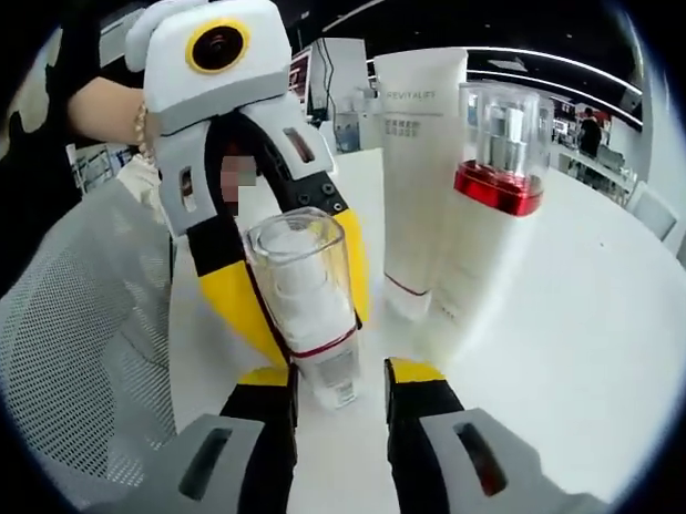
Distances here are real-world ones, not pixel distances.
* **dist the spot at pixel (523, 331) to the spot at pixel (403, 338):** 11 cm
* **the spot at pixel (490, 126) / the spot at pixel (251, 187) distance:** 54 cm
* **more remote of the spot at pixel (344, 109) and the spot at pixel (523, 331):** the spot at pixel (344, 109)
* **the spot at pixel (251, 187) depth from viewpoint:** 52 cm
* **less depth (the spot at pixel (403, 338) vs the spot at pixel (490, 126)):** the spot at pixel (490, 126)
